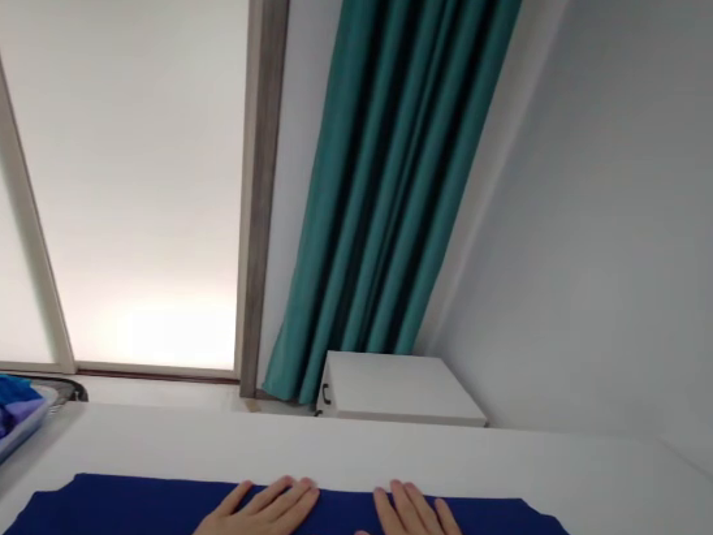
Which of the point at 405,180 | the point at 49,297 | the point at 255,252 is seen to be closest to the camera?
the point at 405,180

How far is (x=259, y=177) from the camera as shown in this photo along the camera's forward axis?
4.434 feet

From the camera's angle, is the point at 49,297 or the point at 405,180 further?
the point at 49,297

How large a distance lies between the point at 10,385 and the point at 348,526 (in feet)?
1.61

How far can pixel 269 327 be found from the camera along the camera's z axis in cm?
149.6

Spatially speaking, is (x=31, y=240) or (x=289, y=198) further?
(x=31, y=240)

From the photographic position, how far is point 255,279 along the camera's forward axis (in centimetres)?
146.8

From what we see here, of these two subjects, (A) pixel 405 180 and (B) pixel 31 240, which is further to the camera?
(B) pixel 31 240

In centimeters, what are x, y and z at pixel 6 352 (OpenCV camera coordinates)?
(-170.4, 53.3, 171.4)

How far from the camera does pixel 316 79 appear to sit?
1.20m

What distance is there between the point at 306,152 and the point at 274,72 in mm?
273

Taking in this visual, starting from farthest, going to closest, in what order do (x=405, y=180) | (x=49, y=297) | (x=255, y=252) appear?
(x=49, y=297) > (x=255, y=252) > (x=405, y=180)

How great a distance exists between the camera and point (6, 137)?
4.258 ft

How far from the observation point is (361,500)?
40.6 centimetres

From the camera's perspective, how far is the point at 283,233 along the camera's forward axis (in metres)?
1.36

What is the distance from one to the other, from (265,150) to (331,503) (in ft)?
4.11

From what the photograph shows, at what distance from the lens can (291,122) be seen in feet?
4.15

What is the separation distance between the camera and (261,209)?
54.38 inches

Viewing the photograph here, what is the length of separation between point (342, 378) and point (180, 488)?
0.89 metres

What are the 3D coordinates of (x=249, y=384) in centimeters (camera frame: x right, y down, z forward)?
(-46.3, 67.2, 164.1)

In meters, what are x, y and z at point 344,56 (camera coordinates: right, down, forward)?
(-0.045, -0.660, 1.143)

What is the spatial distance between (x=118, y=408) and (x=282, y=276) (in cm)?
74.4

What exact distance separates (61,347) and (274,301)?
1171 mm
